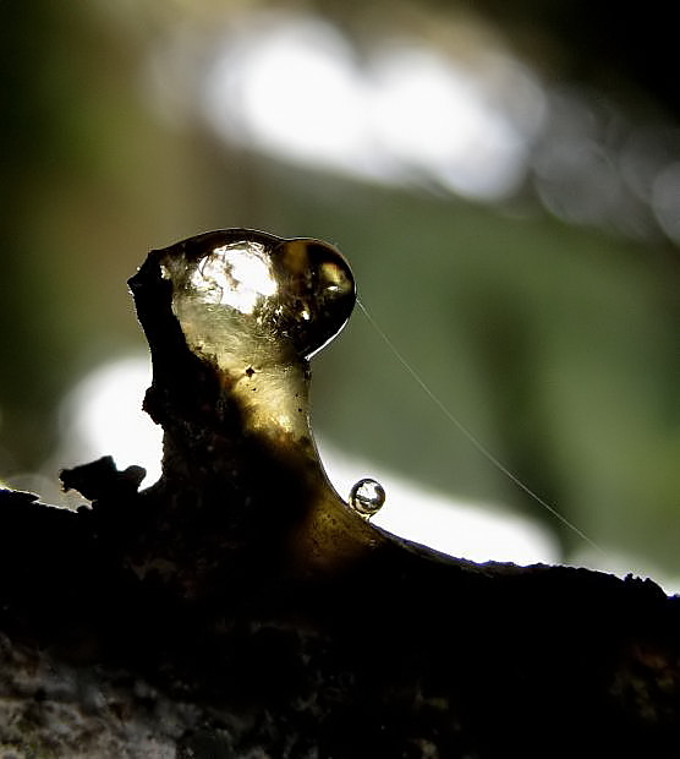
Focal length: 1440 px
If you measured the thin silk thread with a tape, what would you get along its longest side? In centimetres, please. It's about 2.4 cm long.
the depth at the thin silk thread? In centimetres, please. 9.8 cm or so.
